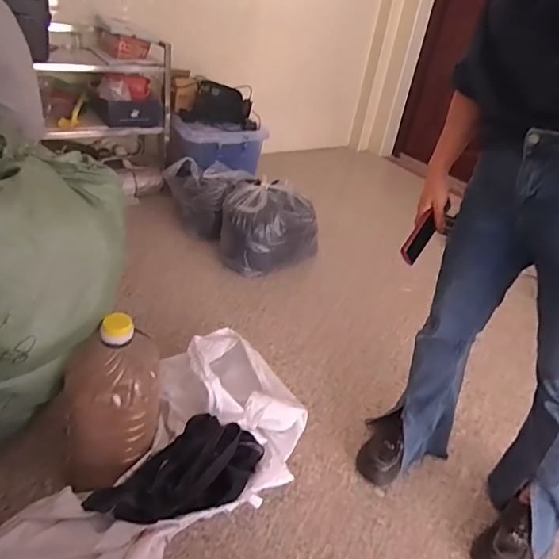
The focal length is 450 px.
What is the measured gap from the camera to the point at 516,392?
1461 millimetres

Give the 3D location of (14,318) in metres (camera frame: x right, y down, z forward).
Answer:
(-0.446, 0.062, 0.759)

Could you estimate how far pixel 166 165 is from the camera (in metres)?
1.999

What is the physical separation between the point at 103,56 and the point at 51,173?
1.287 m

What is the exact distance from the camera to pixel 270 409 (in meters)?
1.159

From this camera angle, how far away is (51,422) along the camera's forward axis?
1.105 m

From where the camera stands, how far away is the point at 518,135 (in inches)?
28.06

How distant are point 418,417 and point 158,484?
621mm

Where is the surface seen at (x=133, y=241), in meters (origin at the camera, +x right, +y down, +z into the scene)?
(-0.581, -0.157, 1.770)

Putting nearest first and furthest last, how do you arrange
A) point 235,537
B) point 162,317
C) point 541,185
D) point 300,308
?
point 541,185 < point 235,537 < point 162,317 < point 300,308

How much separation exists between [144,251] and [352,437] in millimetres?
1023

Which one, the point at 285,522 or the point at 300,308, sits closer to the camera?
the point at 285,522

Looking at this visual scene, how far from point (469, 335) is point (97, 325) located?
0.785m

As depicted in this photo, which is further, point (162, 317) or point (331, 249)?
point (331, 249)

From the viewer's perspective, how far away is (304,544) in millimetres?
1038

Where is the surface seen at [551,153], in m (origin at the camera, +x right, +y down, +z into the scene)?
(0.407, -0.192, 0.673)

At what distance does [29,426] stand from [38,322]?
44.0cm

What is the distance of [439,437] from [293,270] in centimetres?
80.7

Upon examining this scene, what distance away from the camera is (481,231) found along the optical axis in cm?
85.6

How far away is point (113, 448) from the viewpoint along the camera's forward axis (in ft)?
3.231

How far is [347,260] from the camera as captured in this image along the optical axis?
6.251 feet

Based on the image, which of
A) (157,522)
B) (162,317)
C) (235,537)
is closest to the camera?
(157,522)

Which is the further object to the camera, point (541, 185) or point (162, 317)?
point (162, 317)
